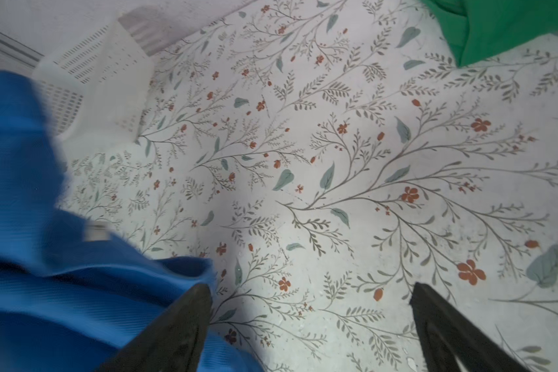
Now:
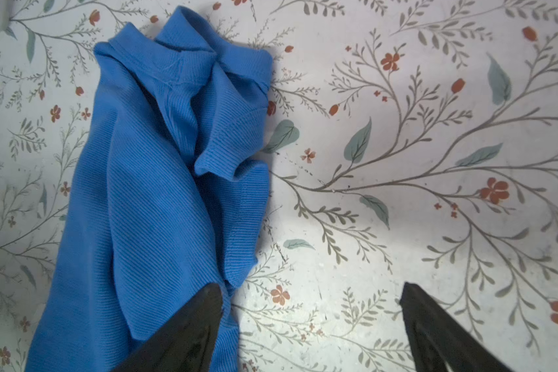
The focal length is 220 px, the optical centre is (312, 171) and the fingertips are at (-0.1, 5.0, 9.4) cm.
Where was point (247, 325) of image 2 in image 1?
[264, 310]
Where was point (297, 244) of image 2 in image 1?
[294, 246]
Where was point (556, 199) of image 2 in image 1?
[447, 195]
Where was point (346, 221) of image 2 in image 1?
[323, 226]
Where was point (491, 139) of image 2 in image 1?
[403, 163]
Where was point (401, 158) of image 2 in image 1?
[353, 182]
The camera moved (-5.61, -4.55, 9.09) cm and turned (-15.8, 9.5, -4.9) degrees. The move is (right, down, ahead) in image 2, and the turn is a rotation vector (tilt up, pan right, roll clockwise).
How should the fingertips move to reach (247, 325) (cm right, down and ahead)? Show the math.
Same point in image 1: (264, 310)
Lens distortion: small
Without the rotation = (264, 310) rotated by (15.8, -9.5, 4.9) degrees = (224, 235)
Parallax in y = 235 - 325 = -90 px
Pixels from centre = 235 - 171 = 64 px
Depth = (focal length × move down - pixels from centre × move ahead) / parallax = (220 × (-4.55) - 64 × 9.09) / (-90) = (-1001 - 581.76) / (-90) = -1582.76 / (-90) = 17.6 cm
Right of the camera ≈ -5.2 cm
Down from the camera ≈ 11.6 cm
Offset = (right, down, depth) - fingertips = (-5.2, 11.6, 17.6) - (-0.1, 5.0, 9.4) = (-5.1, 6.6, 8.2) cm
Between the fingers? no
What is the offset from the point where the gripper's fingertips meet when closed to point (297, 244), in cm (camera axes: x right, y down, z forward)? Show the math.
Same point in image 1: (294, 246)
Lens distortion: small
Without the rotation = (294, 246) rotated by (15.8, -9.5, 4.9) degrees = (254, 180)
Parallax in y = 180 - 244 = -64 px
Pixels from centre = 180 - 171 = 9 px
Depth = (focal length × move down - pixels from centre × move ahead) / parallax = (220 × (-4.55) - 9 × 9.09) / (-64) = (-1001 - 81.81) / (-64) = -1082.81 / (-64) = 16.9 cm
Right of the camera ≈ -1.2 cm
Down from the camera ≈ 5.2 cm
Offset = (right, down, depth) - fingertips = (-1.2, 5.2, 16.9) - (-0.1, 5.0, 9.4) = (-1.1, 0.2, 7.5) cm
Between the fingers? no
